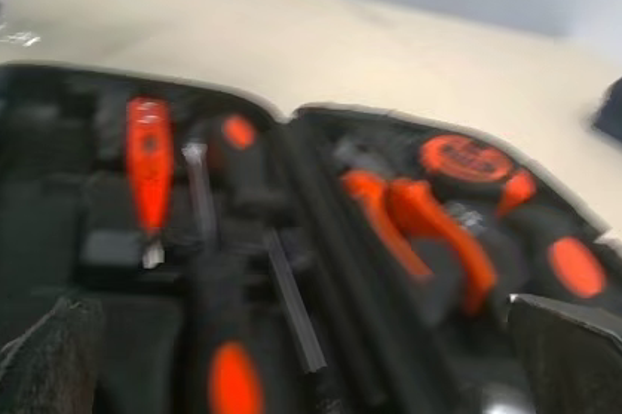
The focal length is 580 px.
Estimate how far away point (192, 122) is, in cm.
29.1
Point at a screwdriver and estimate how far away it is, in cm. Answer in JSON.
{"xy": [147, 116], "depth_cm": 27.1}
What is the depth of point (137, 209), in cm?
21.4
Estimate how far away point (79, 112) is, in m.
0.284
